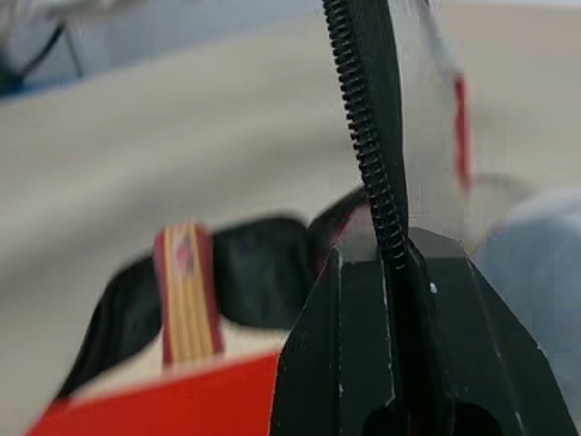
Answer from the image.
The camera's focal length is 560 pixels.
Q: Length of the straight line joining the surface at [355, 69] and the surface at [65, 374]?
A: 216 millimeters
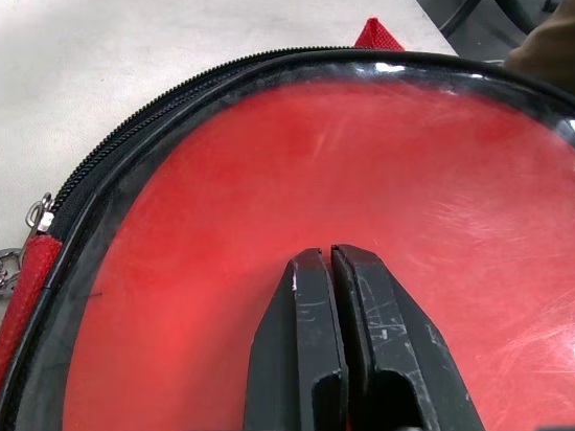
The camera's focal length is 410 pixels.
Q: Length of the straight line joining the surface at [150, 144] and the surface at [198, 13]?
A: 100 millimeters
